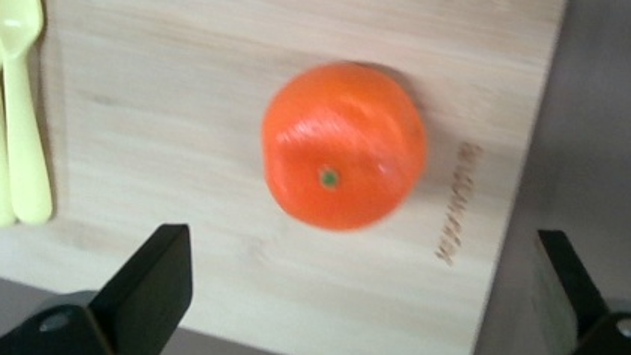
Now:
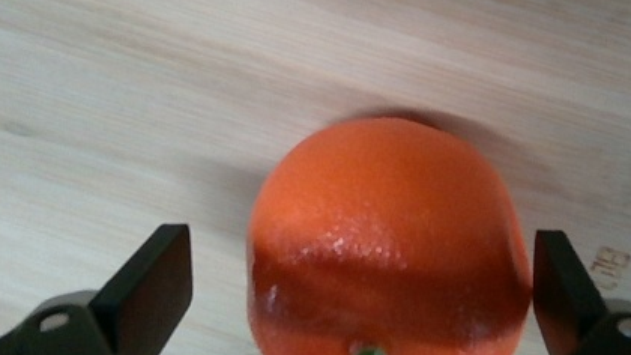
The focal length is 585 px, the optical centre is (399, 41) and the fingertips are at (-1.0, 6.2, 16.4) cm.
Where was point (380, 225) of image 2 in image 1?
[331, 111]
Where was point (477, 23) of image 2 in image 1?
[369, 8]
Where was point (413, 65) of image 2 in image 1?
[336, 36]
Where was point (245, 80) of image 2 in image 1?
[240, 55]
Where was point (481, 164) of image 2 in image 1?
[382, 81]
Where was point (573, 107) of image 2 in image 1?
[430, 53]
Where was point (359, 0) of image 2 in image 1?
[303, 1]
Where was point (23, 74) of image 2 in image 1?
[108, 64]
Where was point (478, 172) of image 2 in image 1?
[380, 83]
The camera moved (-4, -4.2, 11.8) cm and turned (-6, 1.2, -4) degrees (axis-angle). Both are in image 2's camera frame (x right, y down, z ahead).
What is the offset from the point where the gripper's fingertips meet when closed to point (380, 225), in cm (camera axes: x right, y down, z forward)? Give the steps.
Match in image 1: (331, 111)
Lens distortion: small
Without the rotation = (331, 111) rotated by (6, -1.2, 4) degrees = (316, 44)
Disparity in y = 44 - 225 = -181 px
Pixels from centre = 44 - 41 = 3 px
Depth = (focal length * move down - pixels from centre * move ahead) / disparity = (585 * (-4.2) - 3 * 11.8) / (-181) = (-2457 - 35.4) / (-181) = -2492.4 / (-181) = 13.8 cm
Right of the camera = (x - centre x) * depth / focal length = (380 - 399) * 13.8 / 585 = -0.4 cm
Down from the camera = (y - centre y) * depth / focal length = (225 - 41) * 13.8 / 585 = 4.3 cm
From the fingertips = (right, down, depth) - fingertips = (-0.4, 4.3, 13.8) - (-1.0, 6.2, 16.4) = (0.6, -1.9, -2.6) cm
Would closing now pinch that exact spot? no
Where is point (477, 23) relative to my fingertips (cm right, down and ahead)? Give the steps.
Match in image 1: (369, 8)
Lens distortion: small
Without the rotation = (369, 8) rotated by (6, -1.2, 4) degrees = (361, -57)
Disparity in x = 361 - 477 = -116 px
Pixels from centre = 361 - 399 = -38 px
Depth = (focal length * move right - pixels from centre * move ahead) / disparity = (585 * (-4) - (-38) * 11.8) / (-116) = (-2340 - (-448.4)) / (-116) = -1891.6 / (-116) = 16.3 cm
Right of the camera = (x - centre x) * depth / focal length = (477 - 399) * 16.3 / 585 = 2.2 cm
Down from the camera = (y - centre y) * depth / focal length = (23 - 41) * 16.3 / 585 = -0.5 cm
From the fingertips = (right, down, depth) - fingertips = (2.2, -0.5, 16.3) - (-1.0, 6.2, 16.4) = (3.2, -6.7, -0.1) cm
Would closing now pinch that exact spot? no
